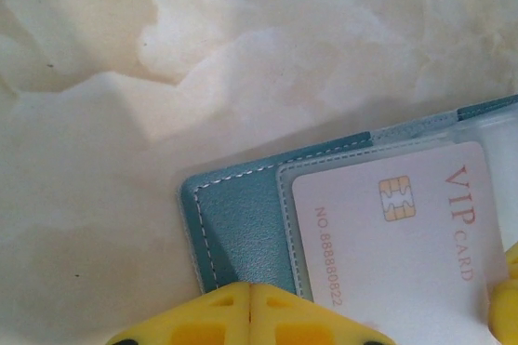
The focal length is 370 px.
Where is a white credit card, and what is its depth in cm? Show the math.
Position in the image: (403, 245)
Opposite edges: (313, 298), (504, 261)
Span in the image = sqrt((504 - 313)^2 + (298 - 261)^2) = 195 px
Real span: about 5.4 cm
Distance from the camera = focal length * real span / span in the image = 370 * 5.4 / 195 = 10.2 cm
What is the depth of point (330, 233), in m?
0.099
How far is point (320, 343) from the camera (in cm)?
7.1
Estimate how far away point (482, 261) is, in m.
0.099
